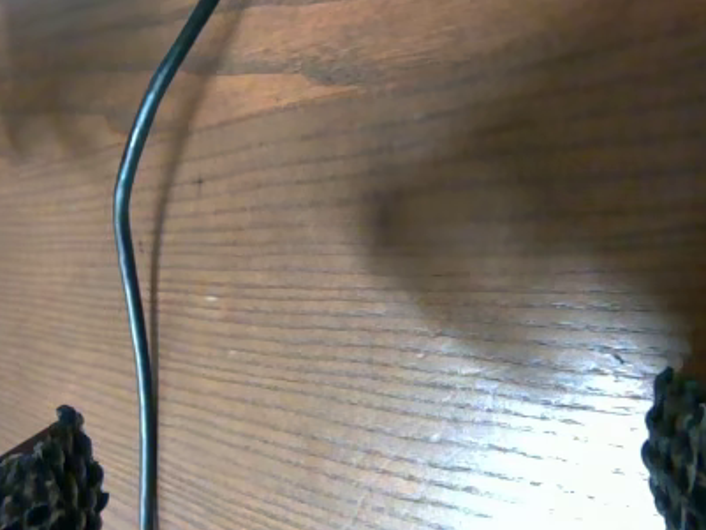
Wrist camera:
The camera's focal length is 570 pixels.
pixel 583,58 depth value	10.6 centimetres
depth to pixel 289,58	14.7 centimetres
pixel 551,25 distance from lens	10.8 centimetres
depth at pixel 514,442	12.2 centimetres
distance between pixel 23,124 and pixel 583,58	22.3 centimetres
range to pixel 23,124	23.5 centimetres
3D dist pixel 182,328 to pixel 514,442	11.1 centimetres
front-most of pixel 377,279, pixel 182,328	pixel 377,279
